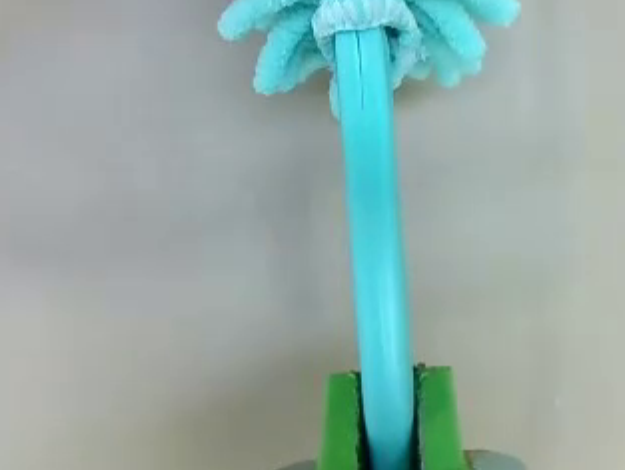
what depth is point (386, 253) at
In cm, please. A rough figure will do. 13
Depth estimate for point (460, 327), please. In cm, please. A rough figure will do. 24
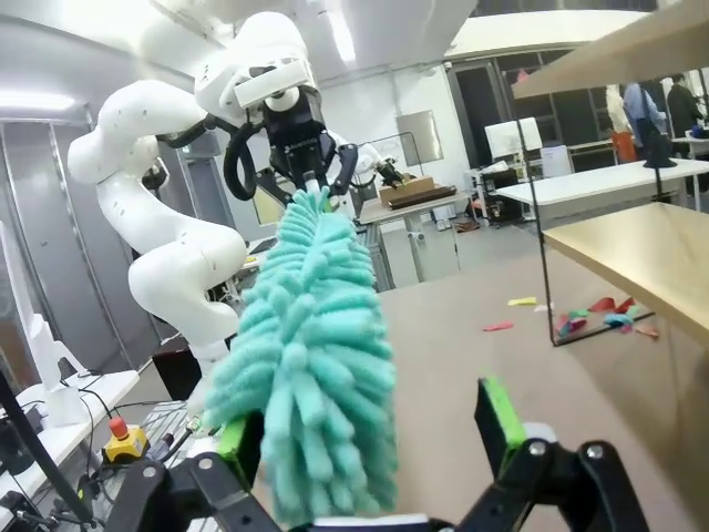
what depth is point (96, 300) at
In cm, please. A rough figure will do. 343
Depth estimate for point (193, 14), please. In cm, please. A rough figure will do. 234
